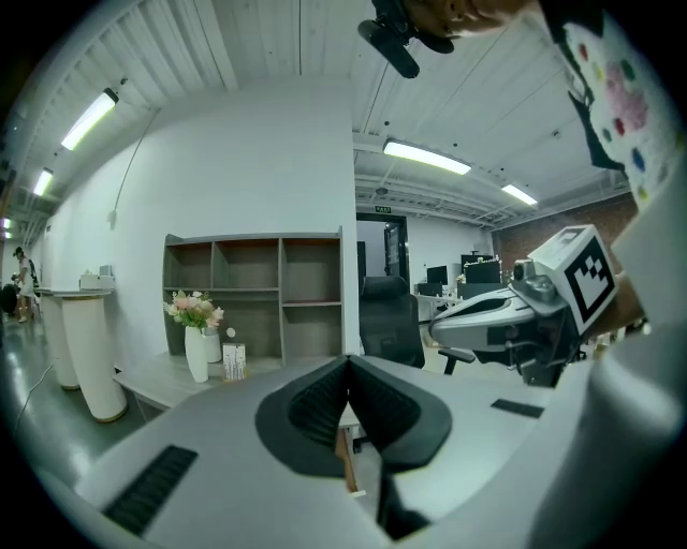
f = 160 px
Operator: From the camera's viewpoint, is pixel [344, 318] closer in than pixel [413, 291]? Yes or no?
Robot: Yes.
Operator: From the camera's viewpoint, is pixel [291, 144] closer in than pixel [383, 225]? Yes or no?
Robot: Yes.
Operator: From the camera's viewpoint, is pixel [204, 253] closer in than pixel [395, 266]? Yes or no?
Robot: Yes.
